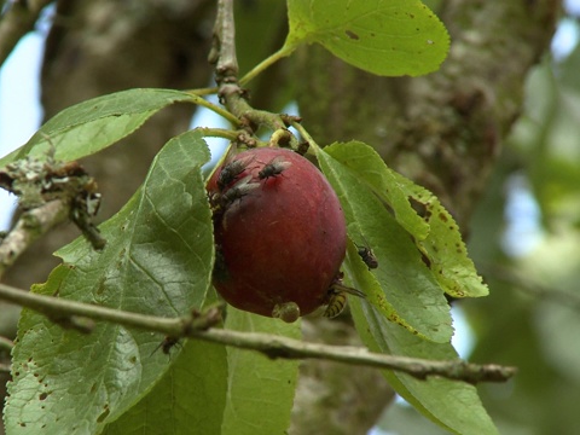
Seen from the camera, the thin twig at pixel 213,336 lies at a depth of 31.0 centimeters.
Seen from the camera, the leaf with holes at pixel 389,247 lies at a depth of 39.9 centimeters.
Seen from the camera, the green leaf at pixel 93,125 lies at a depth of 39.0 centimeters.
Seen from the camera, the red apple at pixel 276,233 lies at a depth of 37.1 centimeters.
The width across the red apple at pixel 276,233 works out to 4.2 centimeters.
